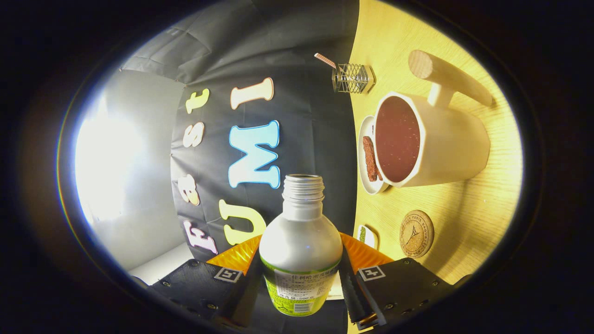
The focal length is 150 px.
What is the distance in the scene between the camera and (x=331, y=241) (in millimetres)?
96

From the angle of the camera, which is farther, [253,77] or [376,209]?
[253,77]

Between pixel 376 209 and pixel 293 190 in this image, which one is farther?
pixel 376 209

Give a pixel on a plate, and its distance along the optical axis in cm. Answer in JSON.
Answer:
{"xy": [364, 171], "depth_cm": 42.3}

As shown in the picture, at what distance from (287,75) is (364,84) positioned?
53.0cm

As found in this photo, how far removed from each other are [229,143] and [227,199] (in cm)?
35.9

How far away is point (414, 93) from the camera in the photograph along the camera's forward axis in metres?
0.18

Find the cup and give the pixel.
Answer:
[431, 141]

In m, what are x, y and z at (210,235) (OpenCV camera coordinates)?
(-0.629, 0.501, 0.836)

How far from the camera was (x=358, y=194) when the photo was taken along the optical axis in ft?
1.64

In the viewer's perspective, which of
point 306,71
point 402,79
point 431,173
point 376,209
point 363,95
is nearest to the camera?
point 431,173

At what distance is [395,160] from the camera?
0.435 ft

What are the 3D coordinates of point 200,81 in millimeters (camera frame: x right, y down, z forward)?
(-841, -869, 817)

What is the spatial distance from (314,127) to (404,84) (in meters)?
0.49

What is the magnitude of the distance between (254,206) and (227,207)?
18.0 cm

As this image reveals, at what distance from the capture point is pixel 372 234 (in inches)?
13.29

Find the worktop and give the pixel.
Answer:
(468, 217)

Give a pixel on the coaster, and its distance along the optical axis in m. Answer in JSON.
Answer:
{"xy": [416, 233], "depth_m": 0.175}

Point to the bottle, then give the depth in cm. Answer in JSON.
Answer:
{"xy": [300, 250], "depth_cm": 8.7}

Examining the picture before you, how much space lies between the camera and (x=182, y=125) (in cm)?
88.0

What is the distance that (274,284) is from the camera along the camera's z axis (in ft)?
0.30

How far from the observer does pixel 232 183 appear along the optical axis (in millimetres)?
753

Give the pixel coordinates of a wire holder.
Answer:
(352,78)
